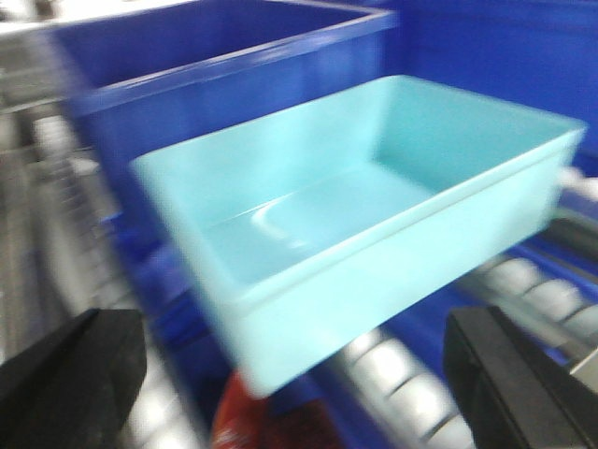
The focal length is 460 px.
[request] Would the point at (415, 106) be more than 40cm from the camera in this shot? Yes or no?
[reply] Yes
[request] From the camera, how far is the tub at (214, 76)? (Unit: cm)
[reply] 44.9cm
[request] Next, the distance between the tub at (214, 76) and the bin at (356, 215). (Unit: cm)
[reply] 20.0cm
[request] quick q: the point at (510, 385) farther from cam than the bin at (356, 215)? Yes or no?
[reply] No
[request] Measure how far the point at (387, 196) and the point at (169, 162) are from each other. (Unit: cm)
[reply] 23.3cm
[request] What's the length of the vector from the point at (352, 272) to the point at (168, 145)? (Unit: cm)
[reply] 24.3cm
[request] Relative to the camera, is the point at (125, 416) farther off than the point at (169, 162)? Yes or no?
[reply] No
